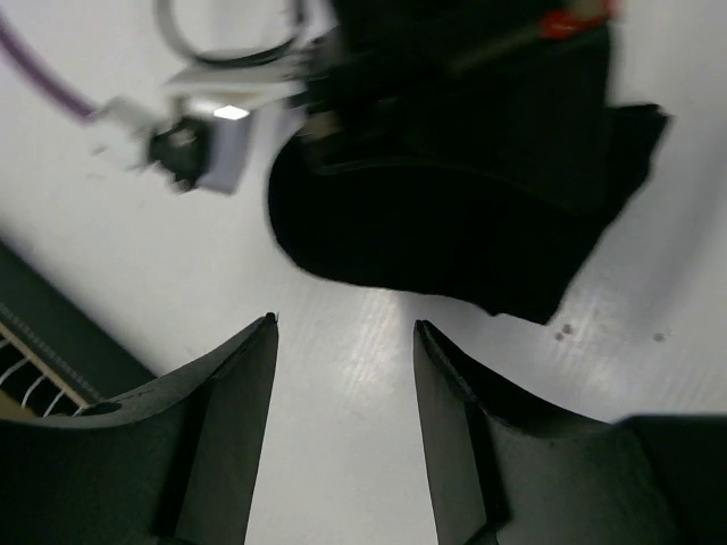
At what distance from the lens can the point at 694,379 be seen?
19.9 centimetres

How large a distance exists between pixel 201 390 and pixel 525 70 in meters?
0.13

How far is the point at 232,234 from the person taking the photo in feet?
0.86

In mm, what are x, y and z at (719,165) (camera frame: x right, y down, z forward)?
(155, -48, 191)

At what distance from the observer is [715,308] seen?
195mm

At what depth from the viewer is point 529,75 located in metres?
0.14

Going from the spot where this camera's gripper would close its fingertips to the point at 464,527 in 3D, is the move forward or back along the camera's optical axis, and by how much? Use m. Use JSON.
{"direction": "back", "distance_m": 0.071}

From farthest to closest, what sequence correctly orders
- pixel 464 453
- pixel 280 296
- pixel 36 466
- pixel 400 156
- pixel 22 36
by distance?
pixel 22 36
pixel 280 296
pixel 400 156
pixel 464 453
pixel 36 466

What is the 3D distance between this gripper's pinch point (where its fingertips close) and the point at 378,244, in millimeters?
90

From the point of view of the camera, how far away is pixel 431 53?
12.9 cm

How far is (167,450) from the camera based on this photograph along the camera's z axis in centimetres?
6.8

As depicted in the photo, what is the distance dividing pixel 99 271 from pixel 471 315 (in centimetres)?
24.3

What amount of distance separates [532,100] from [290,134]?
14.2 centimetres

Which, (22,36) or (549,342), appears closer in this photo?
(549,342)

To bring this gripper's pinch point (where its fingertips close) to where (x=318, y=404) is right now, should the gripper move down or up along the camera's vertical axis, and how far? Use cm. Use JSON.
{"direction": "down", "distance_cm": 5.6}

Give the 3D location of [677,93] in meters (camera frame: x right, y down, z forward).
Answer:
(0.139, -0.080, 0.193)

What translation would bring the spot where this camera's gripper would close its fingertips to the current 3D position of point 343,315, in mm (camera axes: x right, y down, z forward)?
(-4, 4, 97)

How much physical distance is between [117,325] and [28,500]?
280 mm

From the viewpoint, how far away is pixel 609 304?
8.16 inches

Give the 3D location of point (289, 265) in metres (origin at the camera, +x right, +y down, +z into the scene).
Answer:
(-0.041, -0.006, 0.254)

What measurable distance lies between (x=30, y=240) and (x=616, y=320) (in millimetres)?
373

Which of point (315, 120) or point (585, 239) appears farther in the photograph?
point (585, 239)

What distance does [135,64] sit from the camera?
0.904ft

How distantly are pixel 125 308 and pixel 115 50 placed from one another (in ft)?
0.54

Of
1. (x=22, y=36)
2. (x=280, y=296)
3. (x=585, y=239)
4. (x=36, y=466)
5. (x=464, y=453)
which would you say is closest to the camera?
(x=36, y=466)

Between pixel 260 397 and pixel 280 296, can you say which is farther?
pixel 280 296

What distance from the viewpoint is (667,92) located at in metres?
0.20
